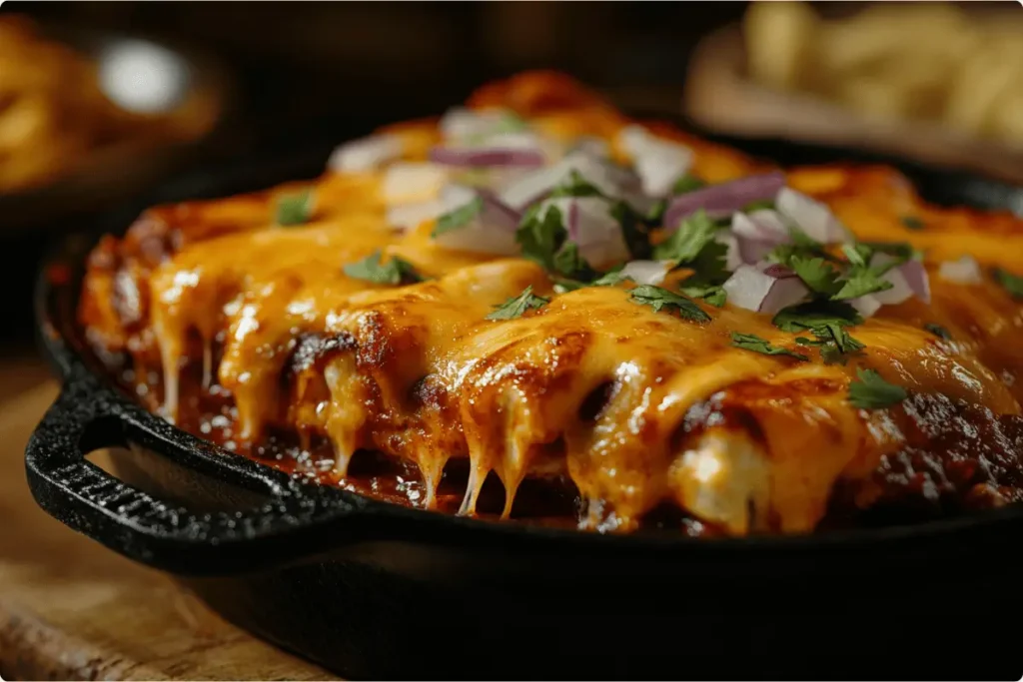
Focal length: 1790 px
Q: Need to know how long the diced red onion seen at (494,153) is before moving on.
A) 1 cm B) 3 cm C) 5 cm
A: B) 3 cm
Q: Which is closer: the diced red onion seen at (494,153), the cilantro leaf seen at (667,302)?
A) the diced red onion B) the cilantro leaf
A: B) the cilantro leaf
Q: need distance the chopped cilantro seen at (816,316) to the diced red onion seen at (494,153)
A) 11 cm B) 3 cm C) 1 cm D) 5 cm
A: A) 11 cm
